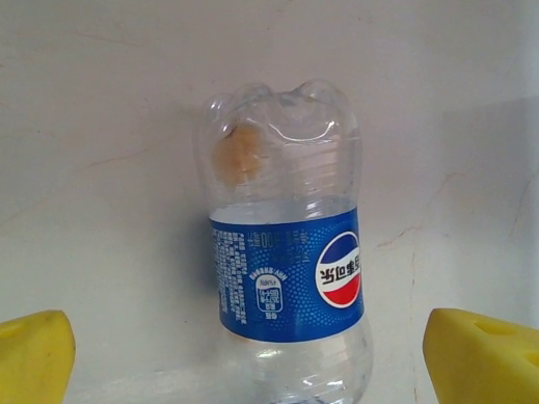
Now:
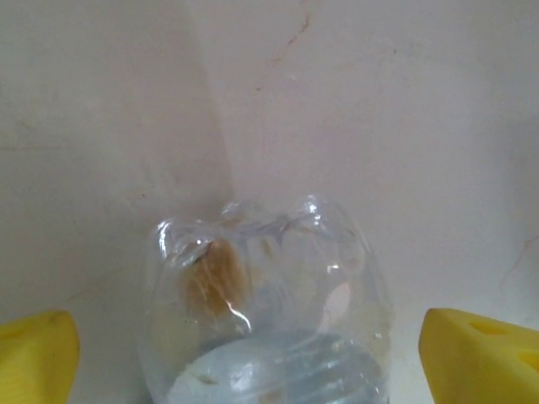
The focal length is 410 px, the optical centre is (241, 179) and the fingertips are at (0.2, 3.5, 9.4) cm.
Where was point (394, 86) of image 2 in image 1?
[358, 44]
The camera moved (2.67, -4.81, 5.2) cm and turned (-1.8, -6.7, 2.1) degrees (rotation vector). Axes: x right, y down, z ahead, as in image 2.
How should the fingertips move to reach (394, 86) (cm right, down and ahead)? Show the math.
Same point in image 1: (358, 44)
Lens distortion: small
Corrected for the turn = (358, 44) rotated by (1.8, 6.7, -2.1) degrees = (408, 18)
Shift in y = 18 - 86 = -68 px
Pixels from centre = 18 - 179 = -161 px
Depth = (focal length · move down - pixels from centre · move ahead) / shift = (410 · (-4.81) - (-161) · 5.2) / (-68) = (-1972.1 - (-837.2)) / (-68) = -1134.9 / (-68) = 16.7 cm
Right of the camera = (x - centre x) · depth / focal length = (394 - 241) · 16.7 / 410 = 6.2 cm
Down from the camera = (y - centre y) · depth / focal length = (86 - 179) · 16.7 / 410 = -3.8 cm
From the fingertips = (right, down, depth) - fingertips = (6.2, -3.8, 16.7) - (0.2, 3.5, 9.4) = (6.0, -7.3, 7.3) cm
If I closed now, would that point be between the fingertips? no
